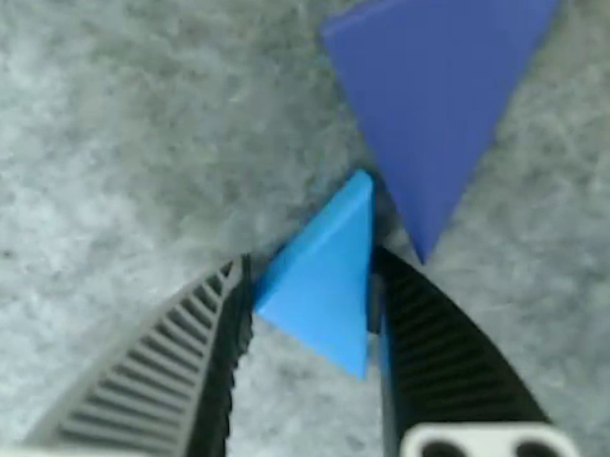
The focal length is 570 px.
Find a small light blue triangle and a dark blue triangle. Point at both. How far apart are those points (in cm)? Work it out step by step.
Small light blue triangle: pixel (325, 283), depth ≈ 11.4 cm
Dark blue triangle: pixel (452, 78), depth ≈ 9.9 cm
Offset in the image plane ≈ 4.3 cm
Depth offset = 11.4 − 9.9 = 1.5 cm
Straight-line distance = √(offset in the image plane² + depth offset²) = √(4.3² + 1.5²) = 4.6 cm
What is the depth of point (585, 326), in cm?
12.1
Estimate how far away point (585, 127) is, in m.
0.105
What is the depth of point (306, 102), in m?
0.107
